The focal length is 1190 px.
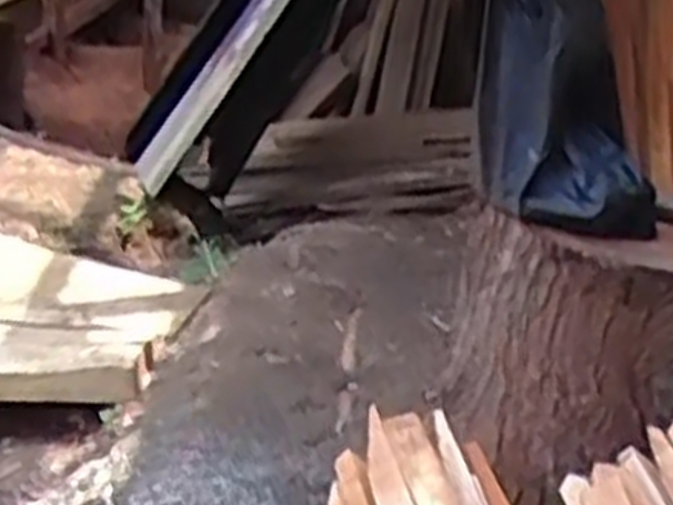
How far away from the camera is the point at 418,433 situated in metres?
1.040

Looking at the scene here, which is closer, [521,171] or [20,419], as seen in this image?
[521,171]

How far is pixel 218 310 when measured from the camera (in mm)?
2118

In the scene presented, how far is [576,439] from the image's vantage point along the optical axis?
1207 mm

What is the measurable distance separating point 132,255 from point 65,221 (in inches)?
6.64

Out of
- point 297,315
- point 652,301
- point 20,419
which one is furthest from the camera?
point 297,315

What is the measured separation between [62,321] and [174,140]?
69.2cm

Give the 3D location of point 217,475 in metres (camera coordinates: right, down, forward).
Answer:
(-0.164, 0.306, 1.637)

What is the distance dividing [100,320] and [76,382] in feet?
0.871

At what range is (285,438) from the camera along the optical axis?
177.4 cm

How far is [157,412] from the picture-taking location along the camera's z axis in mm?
1773

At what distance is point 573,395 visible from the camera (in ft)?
3.924

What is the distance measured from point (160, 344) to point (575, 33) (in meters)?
1.006

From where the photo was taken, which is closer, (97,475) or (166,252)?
(97,475)

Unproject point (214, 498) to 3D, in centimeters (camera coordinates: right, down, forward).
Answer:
(-16.3, 32.8, 159.0)

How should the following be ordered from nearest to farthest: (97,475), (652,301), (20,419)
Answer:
(652,301)
(97,475)
(20,419)

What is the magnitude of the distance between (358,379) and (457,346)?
0.673m

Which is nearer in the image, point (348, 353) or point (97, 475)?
point (97, 475)

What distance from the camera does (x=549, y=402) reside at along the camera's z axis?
121.4cm

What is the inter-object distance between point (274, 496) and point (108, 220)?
3.688ft

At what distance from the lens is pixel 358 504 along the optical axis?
3.362ft

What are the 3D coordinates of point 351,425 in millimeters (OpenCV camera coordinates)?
(22, 265, 1832)

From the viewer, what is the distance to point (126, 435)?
175.0 centimetres
